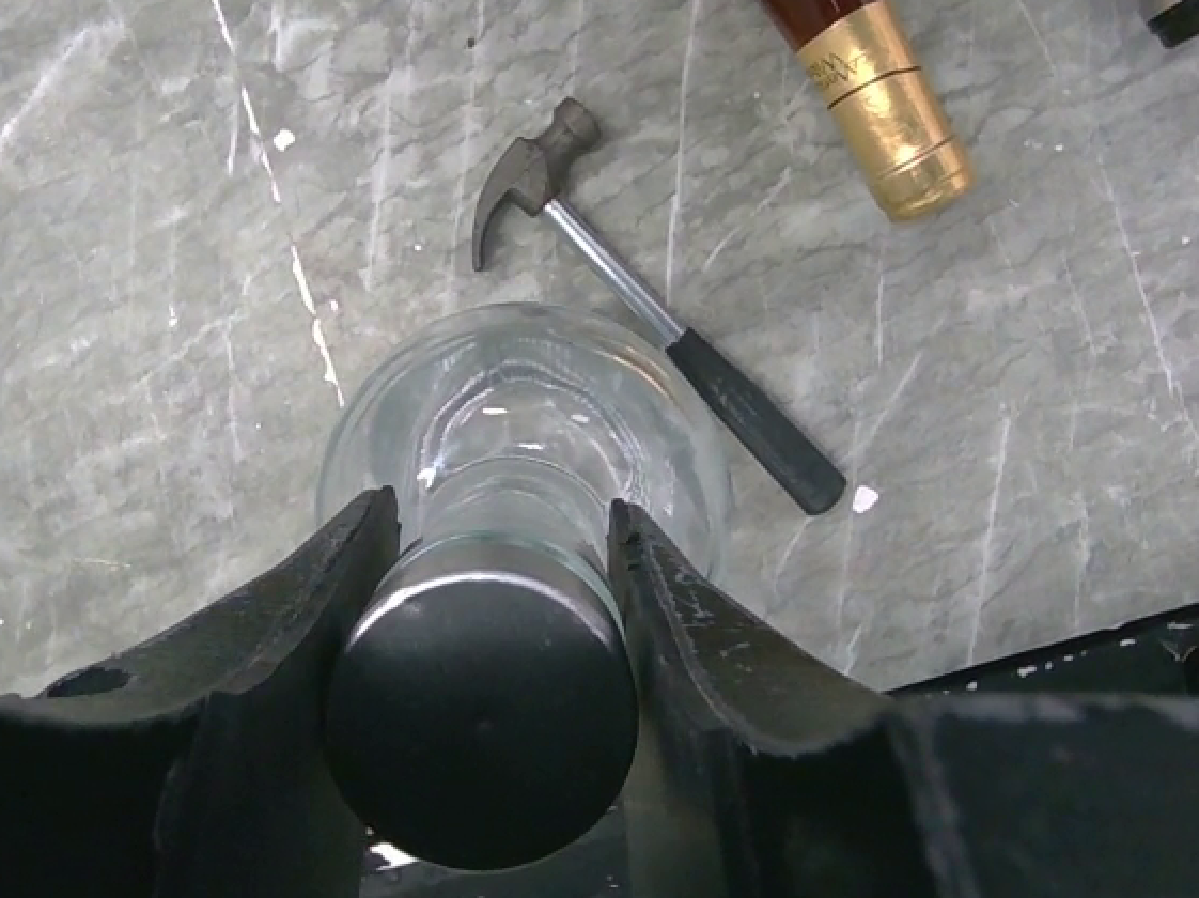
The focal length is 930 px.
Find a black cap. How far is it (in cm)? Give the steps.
Position in the image: (484, 693)
Edge pixels: (415, 853), (559, 564)
Span in pixels = sqrt((559 - 415)^2 + (853 - 564)^2) = 323 px
Real span: about 3.4 cm
Distance from the camera = focal length * real span / span in pixels = 930 * 3.4 / 323 = 9.8 cm
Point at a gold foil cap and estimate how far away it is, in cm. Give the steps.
Position in the image: (860, 63)
Edge pixels: (839, 22), (936, 208)
Span in pixels = sqrt((936 - 839)^2 + (208 - 22)^2) = 210 px
Real span: about 6.2 cm
Distance from the camera = focal length * real span / span in pixels = 930 * 6.2 / 210 = 27.5 cm
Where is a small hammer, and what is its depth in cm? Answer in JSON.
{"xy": [526, 178], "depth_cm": 31.1}
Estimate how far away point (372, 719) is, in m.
0.096
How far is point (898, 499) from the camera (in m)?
0.335
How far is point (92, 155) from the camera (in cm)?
32.7
